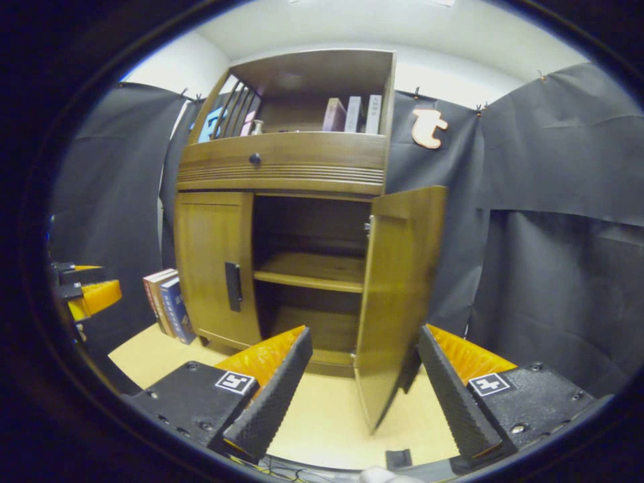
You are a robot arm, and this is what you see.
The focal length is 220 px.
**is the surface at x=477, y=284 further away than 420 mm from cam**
yep

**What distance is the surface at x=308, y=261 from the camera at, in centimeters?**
64.0

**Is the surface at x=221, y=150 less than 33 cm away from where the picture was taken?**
nope

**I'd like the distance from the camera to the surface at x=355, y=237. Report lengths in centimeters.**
76.3

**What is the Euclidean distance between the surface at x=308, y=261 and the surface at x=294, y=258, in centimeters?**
4.9

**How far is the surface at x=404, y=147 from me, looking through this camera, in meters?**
0.926

